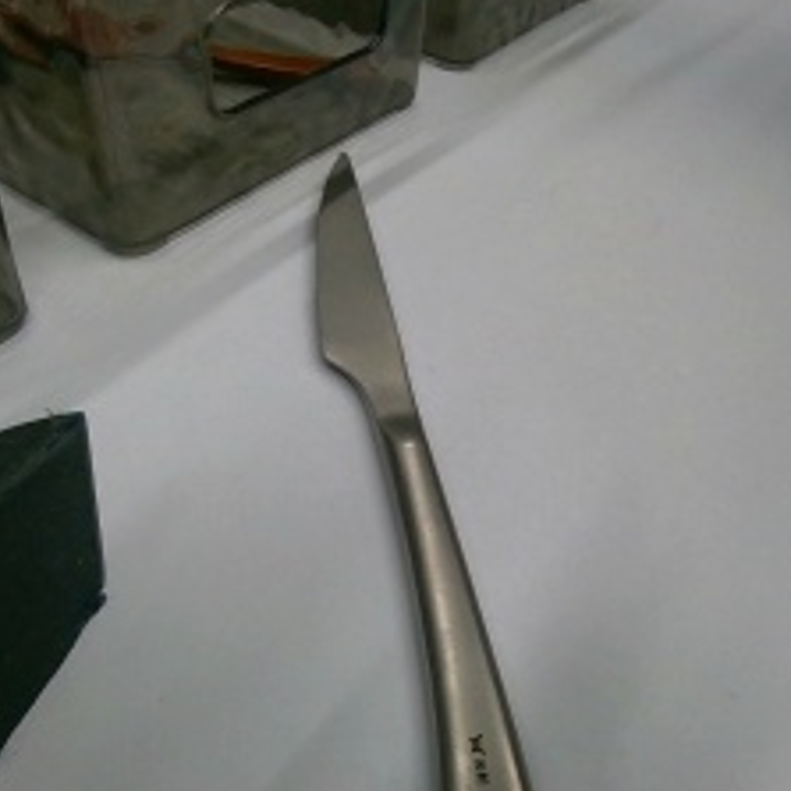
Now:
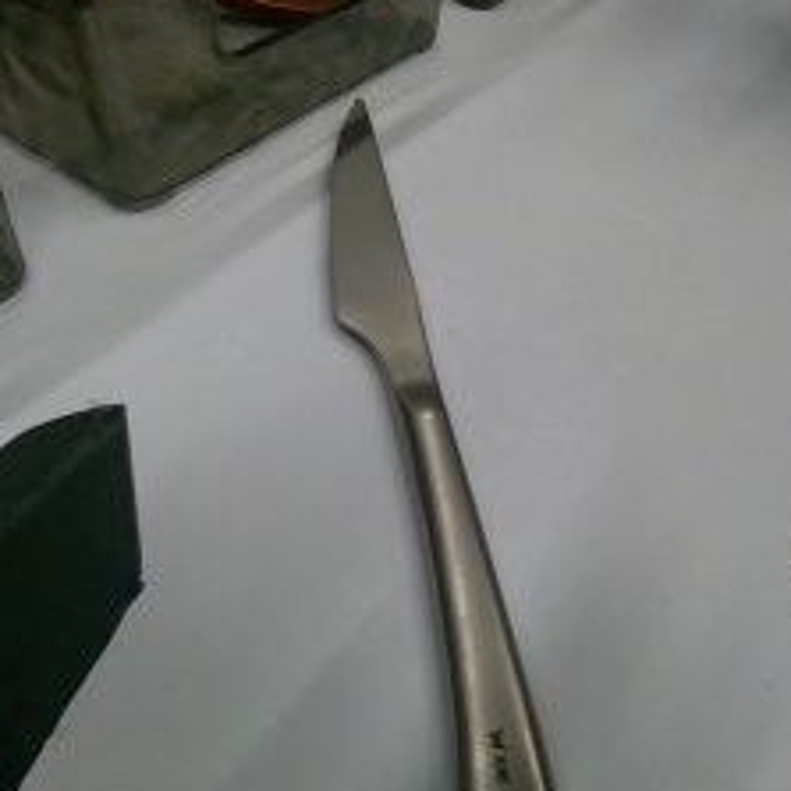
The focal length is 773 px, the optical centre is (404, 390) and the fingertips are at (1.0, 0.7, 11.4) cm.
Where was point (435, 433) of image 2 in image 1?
[416, 461]
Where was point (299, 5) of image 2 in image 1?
[287, 66]
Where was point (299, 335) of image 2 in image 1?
[287, 371]
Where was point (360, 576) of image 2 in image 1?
[344, 595]
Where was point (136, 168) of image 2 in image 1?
[132, 216]
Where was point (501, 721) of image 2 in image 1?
[480, 728]
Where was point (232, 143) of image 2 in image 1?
[223, 194]
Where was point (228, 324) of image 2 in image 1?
[219, 361]
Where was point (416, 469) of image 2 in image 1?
[399, 496]
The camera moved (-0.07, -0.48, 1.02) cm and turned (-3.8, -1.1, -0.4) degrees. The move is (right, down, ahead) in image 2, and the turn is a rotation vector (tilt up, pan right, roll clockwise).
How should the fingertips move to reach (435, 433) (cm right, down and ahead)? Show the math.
In image 1: (416, 461)
Lens distortion: small
Without the rotation = (416, 461) rotated by (3.8, 1.1, 0.4) degrees = (430, 410)
Parallax in y = 410 - 433 = -23 px
Pixels from centre = 410 - 390 = 20 px
Depth = (focal length · move down - pixels from centre · move ahead) / parallax = (773 · (-0.48) - 20 · 1.02) / (-23) = (-371.04 - 20.4) / (-23) = -391.44 / (-23) = 17.0 cm
Right of the camera = (x - centre x) · depth / focal length = (435 - 404) · 17.0 / 773 = 0.7 cm
Down from the camera = (y - centre y) · depth / focal length = (433 - 390) · 17.0 / 773 = 0.9 cm
Offset = (right, down, depth) - fingertips = (0.7, 0.9, 17.0) - (1.0, 0.7, 11.4) = (-0.3, 0.2, 5.6) cm
Would the fingertips close on that exact spot? no
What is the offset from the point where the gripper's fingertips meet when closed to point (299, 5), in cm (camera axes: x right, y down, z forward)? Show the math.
In image 1: (287, 66)
Lens distortion: small
Without the rotation = (287, 66) rotated by (3.8, 1.1, 0.4) degrees = (301, 4)
Parallax in x = 301 - 299 = 2 px, too small to triangulate
Depth ≈ 27.9 cm
Right of the camera = (x - centre x) · depth / focal length = (299 - 404) · 27.9 / 773 = -3.8 cm
Down from the camera = (y - centre y) · depth / focal length = (5 - 390) · 27.9 / 773 = -13.9 cm
Offset = (right, down, depth) - fingertips = (-3.8, -13.9, 27.9) - (1.0, 0.7, 11.4) = (-4.8, -14.6, 16.5) cm
Would the fingertips close on that exact spot? no
